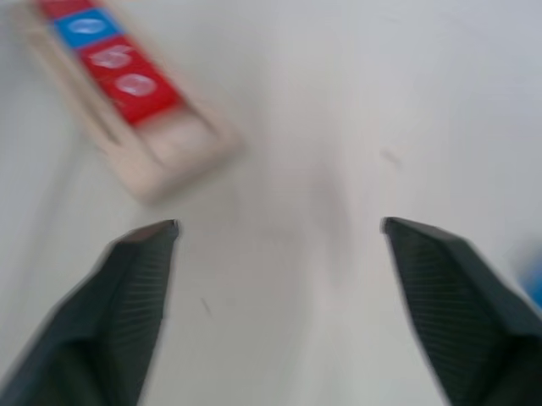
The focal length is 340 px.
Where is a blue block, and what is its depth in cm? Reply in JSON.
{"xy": [83, 29], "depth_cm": 18.8}
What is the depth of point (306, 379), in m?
0.123
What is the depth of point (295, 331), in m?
0.133
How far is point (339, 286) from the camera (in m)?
0.141
